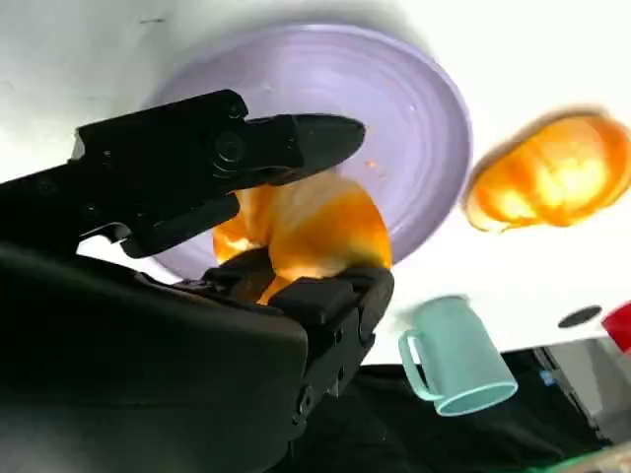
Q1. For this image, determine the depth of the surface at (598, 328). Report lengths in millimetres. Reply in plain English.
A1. The distance between the lens and the surface at (598, 328) is 540 mm.

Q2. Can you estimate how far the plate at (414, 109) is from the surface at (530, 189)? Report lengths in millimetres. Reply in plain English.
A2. The distance of the surface at (530, 189) from the plate at (414, 109) is about 92 mm.

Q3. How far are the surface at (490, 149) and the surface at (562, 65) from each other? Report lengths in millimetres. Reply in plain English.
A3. The estimated distance from the surface at (562, 65) to the surface at (490, 149) is 58 mm.

